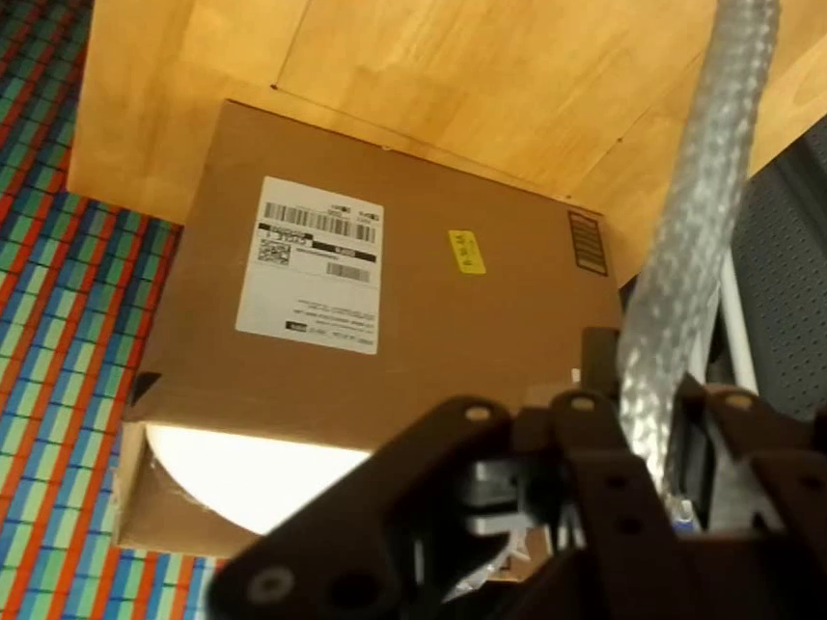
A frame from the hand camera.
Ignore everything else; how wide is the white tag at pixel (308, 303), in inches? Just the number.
4.0
